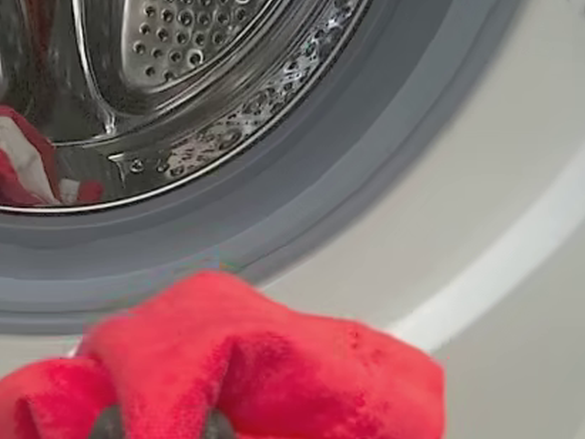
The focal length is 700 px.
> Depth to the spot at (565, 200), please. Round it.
About 0.31 metres from the camera.
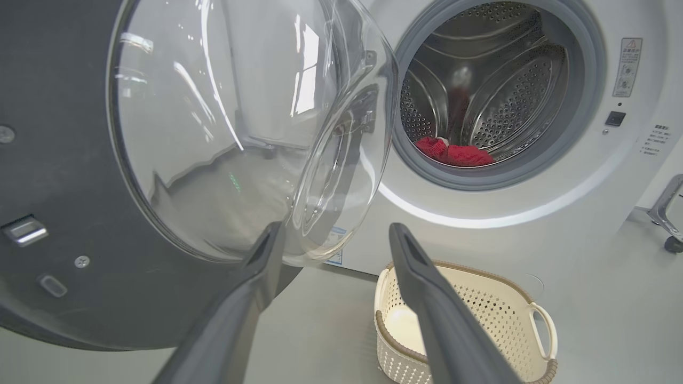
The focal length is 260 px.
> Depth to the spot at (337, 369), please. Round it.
About 0.48 metres from the camera.
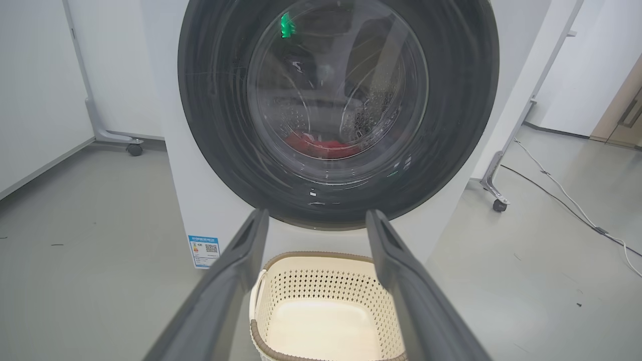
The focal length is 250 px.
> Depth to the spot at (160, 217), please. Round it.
About 0.76 metres from the camera.
